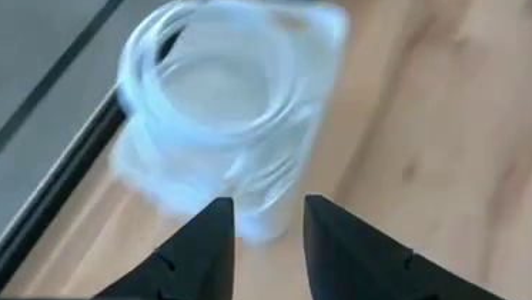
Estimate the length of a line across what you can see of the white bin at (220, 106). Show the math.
Actual size ≈ 16.5 cm
Edges: (117, 67), (316, 132)
Size in pixels = √((316 - 117)² + (132 - 67)²) = 209 px
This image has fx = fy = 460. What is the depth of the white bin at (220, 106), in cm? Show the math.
Distance from the camera = focal length × actual size / size in pixels = 460 × 16.5 / 209 = 36.3 cm
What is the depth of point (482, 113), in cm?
39.1
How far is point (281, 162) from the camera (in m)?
0.358
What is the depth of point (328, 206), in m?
0.097
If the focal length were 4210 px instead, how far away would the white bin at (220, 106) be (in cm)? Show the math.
Distance from the camera = focal length × actual size / size in pixels = 4210 × 16.5 / 209 = 332.4 cm
